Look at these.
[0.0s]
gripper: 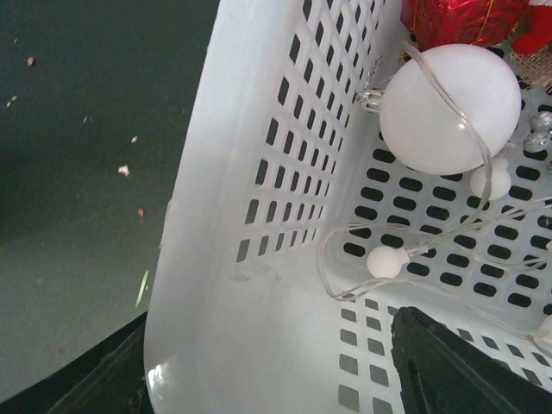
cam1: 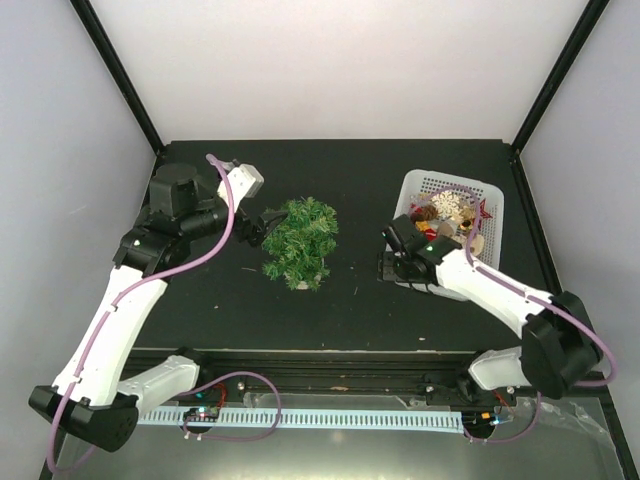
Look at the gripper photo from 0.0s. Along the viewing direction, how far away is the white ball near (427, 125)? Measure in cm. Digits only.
11.4
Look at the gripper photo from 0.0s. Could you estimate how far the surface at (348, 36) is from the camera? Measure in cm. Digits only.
11.7
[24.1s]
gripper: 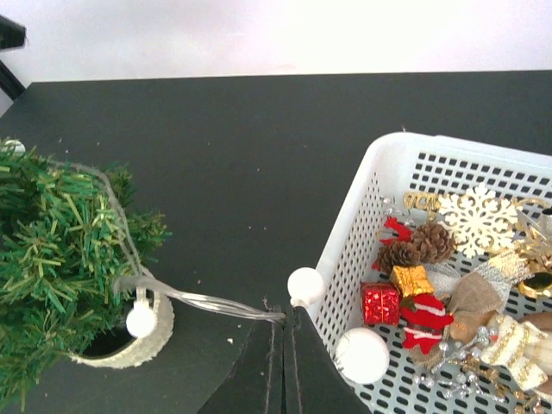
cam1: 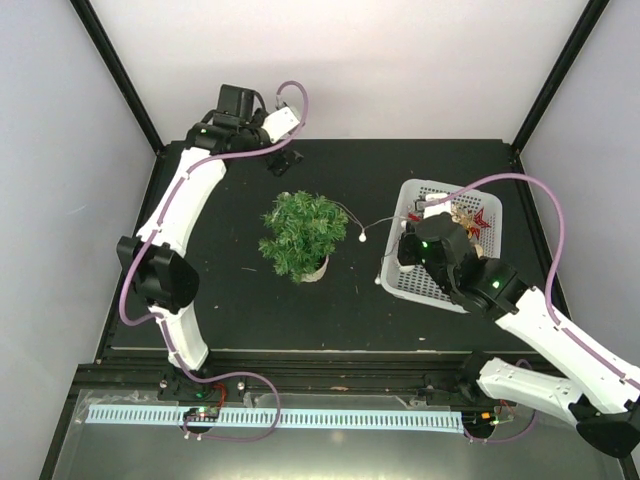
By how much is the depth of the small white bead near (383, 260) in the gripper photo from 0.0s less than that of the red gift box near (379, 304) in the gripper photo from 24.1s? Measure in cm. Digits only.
16.5
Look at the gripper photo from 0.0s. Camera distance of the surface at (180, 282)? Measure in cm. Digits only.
7.2
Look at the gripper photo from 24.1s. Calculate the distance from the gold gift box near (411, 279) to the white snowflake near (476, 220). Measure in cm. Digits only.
10.5
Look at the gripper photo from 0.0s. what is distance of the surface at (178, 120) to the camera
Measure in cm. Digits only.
18.1
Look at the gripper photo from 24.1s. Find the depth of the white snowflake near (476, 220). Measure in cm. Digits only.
36.4
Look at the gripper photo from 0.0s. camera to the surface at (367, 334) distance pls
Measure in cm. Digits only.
13.8
